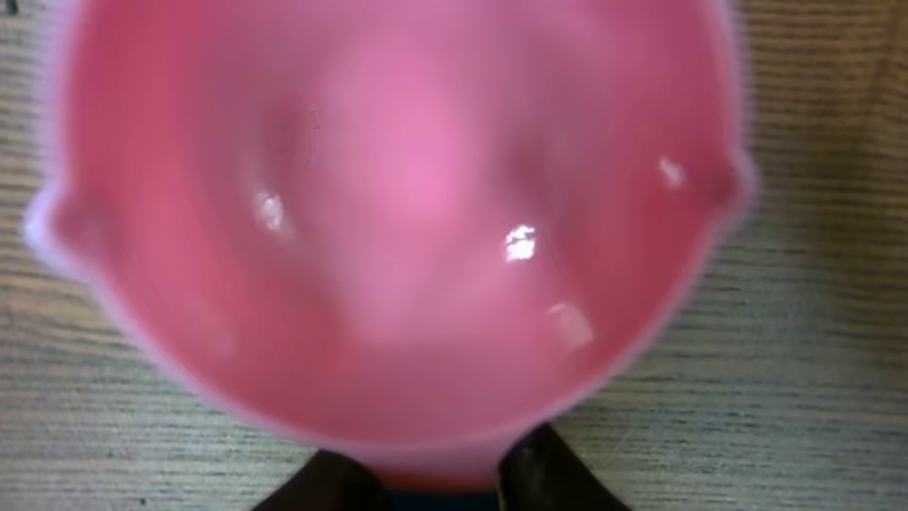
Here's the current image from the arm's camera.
the pink scoop at (389, 200) L-R distance from jaws = left: 1.1 cm
the pink scoop at (389, 200) above/below tool axis (wrist cam) = up: 4.3 cm
